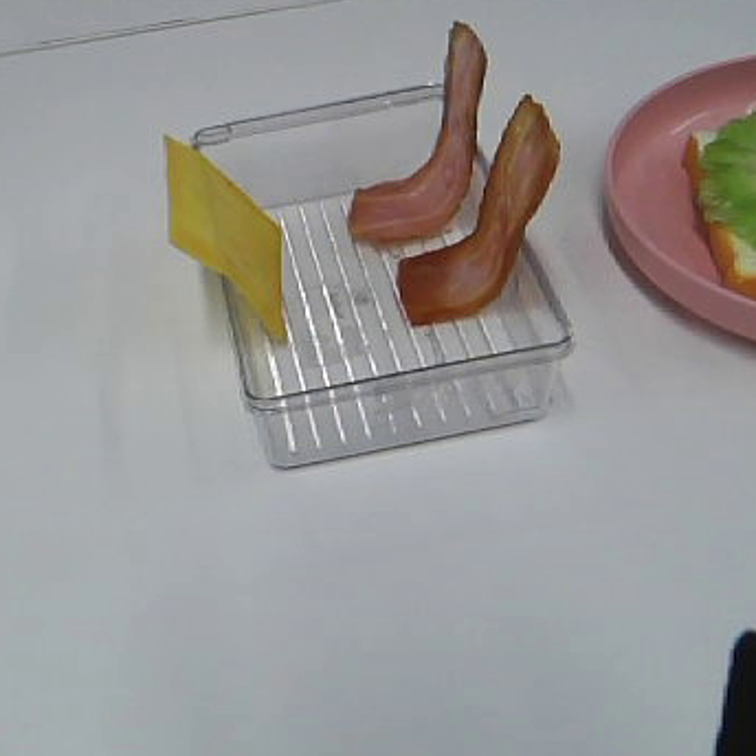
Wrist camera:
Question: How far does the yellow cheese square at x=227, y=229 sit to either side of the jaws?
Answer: Left by 0.020 m

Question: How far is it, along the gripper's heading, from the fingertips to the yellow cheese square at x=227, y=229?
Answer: 0.387 m

